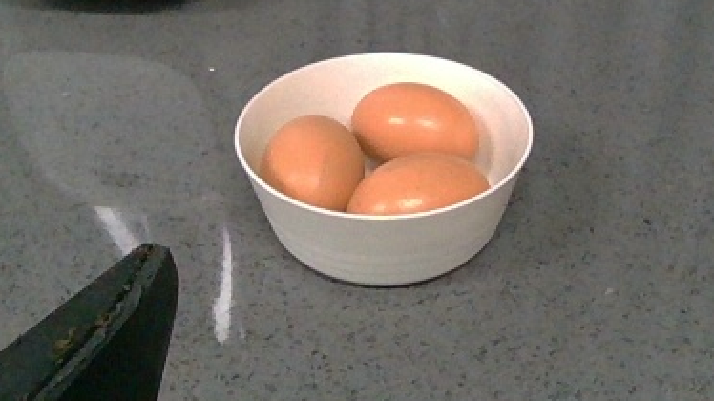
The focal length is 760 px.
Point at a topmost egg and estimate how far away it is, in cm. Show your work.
Position in the image: (411, 121)
Edges: (352, 123), (476, 120)
Size in pixels = √((476 - 352)² + (123 - 120)²) = 124 px
True size ≈ 5.5 cm
Depth = focal length · true size / size in pixels = 760 · 5.5 / 124 = 33.7 cm
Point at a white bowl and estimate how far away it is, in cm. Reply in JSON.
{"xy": [390, 243], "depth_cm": 27.0}
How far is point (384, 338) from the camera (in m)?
0.272
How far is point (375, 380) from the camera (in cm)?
25.6
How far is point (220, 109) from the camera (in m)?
0.407
